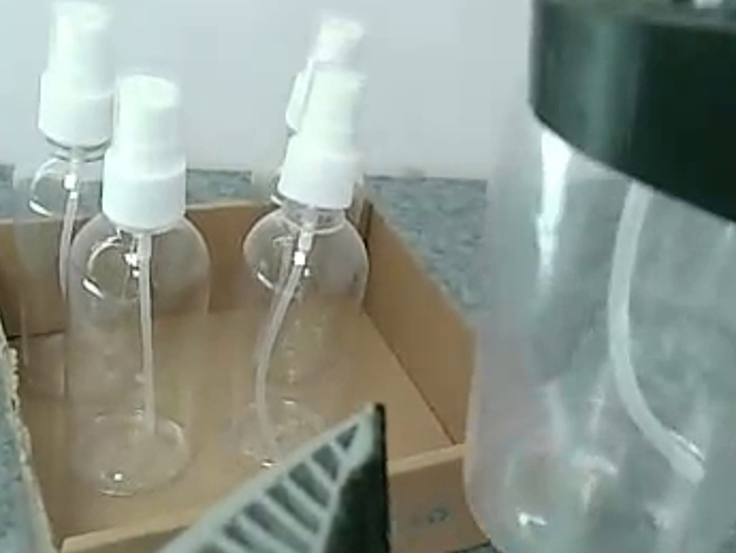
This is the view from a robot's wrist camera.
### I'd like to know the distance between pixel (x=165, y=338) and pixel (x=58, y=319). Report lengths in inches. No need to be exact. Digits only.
4

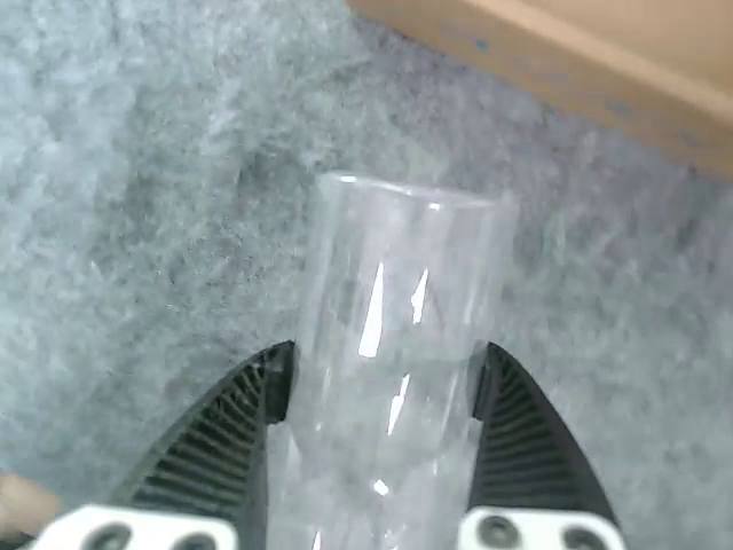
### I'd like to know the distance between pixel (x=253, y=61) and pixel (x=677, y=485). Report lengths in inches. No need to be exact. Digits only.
9

